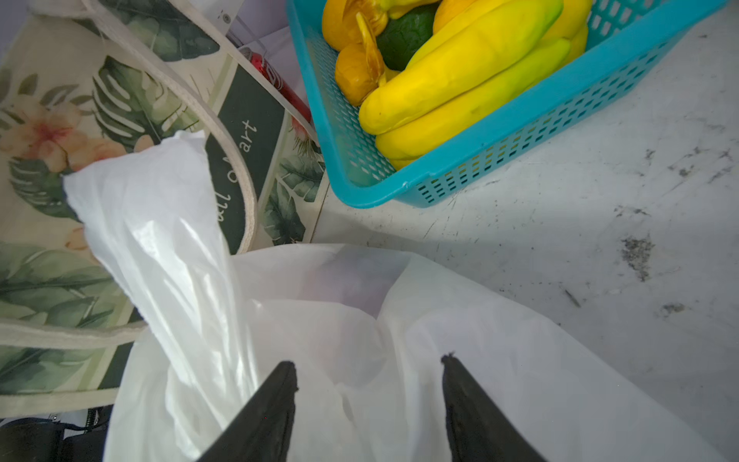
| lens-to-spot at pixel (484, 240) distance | 22.2 centimetres |
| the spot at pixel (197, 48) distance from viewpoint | 21.5 centimetres |
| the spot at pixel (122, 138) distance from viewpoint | 18.0 centimetres |
